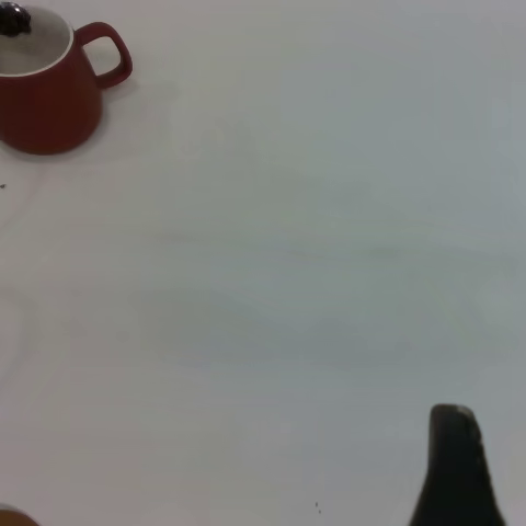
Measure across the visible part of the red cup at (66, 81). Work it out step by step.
True span ≈ 10.2 cm
Edges: (66, 22), (66, 150)
Span in the image = 150 − 22 = 128 px
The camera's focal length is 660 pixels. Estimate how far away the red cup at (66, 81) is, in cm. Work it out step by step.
Distance from the camera = focal length × true span ÷ span in the image = 660 × 10.2 ÷ 128 = 52.6 cm
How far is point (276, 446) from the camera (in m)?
0.46
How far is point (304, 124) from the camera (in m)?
0.60
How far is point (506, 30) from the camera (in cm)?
68.9
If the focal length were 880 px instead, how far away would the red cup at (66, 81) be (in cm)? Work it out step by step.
Distance from the camera = focal length × true span ÷ span in the image = 880 × 10.2 ÷ 128 = 70.1 cm
